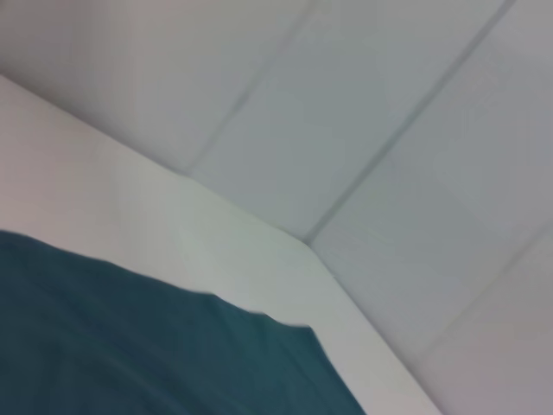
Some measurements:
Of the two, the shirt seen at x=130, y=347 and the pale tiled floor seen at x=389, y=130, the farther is the pale tiled floor.
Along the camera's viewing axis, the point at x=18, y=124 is 25.9 inches out.
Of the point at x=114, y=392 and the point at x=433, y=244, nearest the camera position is the point at x=114, y=392.
